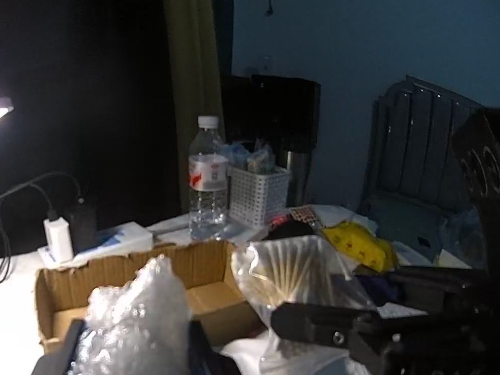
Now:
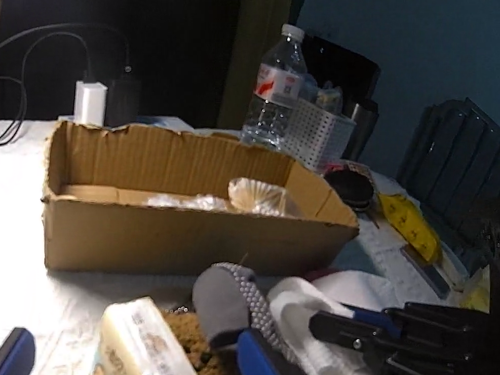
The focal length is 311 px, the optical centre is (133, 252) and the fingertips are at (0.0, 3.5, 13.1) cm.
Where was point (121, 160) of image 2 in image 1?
[89, 285]
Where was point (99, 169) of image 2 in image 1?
[75, 295]
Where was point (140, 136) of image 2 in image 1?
[98, 266]
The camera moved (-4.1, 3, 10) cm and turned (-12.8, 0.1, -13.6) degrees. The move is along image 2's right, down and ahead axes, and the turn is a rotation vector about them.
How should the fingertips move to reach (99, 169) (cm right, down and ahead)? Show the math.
In image 1: (75, 295)
Lens distortion: too large to triangulate
Depth ≈ 28.6 cm
Right of the camera ≈ -3.2 cm
Down from the camera ≈ -7.9 cm
Offset = (right, down, depth) - fingertips = (-3.2, -7.9, 28.6) - (0.0, 3.5, 13.1) = (-3.2, -11.4, 15.5) cm
Between the fingers? no
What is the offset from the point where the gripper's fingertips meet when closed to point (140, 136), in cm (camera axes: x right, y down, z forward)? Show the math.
In image 1: (98, 266)
Lens distortion: too large to triangulate
Depth ≈ 27.1 cm
Right of the camera ≈ 0.6 cm
Down from the camera ≈ -10.6 cm
Offset = (right, down, depth) - fingertips = (0.6, -10.6, 27.1) - (0.0, 3.5, 13.1) = (0.6, -14.1, 14.0) cm
Between the fingers? no
